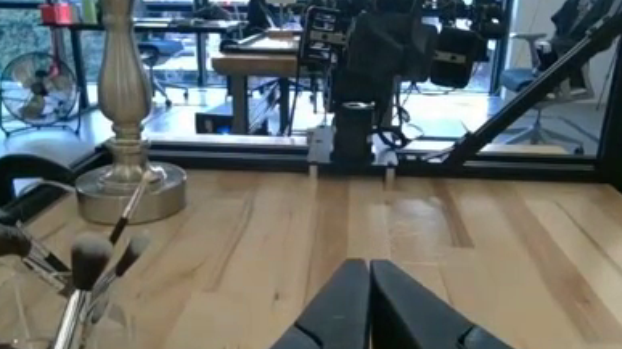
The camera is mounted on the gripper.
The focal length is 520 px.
Question: Depth of pixel column 32, row 264 from the viewer, in cm? No need to be exact. Return JSON.
Answer: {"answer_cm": 35}

Question: Pixel column 339, row 319 from pixel column 143, row 82, distance, in cm? No need to be exact. Return JSON.
Answer: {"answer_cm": 56}

Question: Please give distance of pixel column 32, row 264 from pixel column 425, row 185. Answer in cm. No need to be exact. Return JSON.
Answer: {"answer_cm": 49}

Question: Next: depth of pixel column 425, row 185 minus depth of pixel column 579, row 254. Answer in cm. No need to be exact. Return JSON.
Answer: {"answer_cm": 19}

Question: Tell me how far into the scene pixel column 55, row 74 sits, measured from the camera. Answer in cm. No need to be exact. Return JSON.
Answer: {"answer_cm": 424}

